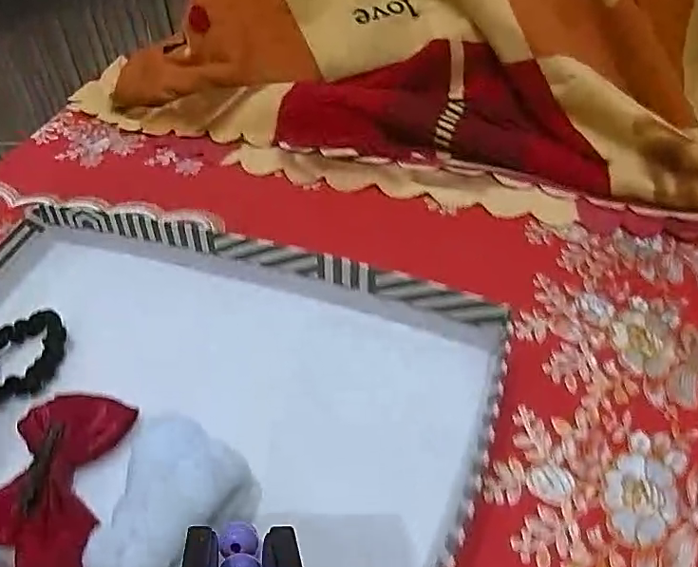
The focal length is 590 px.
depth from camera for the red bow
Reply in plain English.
Roughly 9.7 inches from the viewpoint.
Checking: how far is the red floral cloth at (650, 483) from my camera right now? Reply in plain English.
Roughly 10.6 inches.
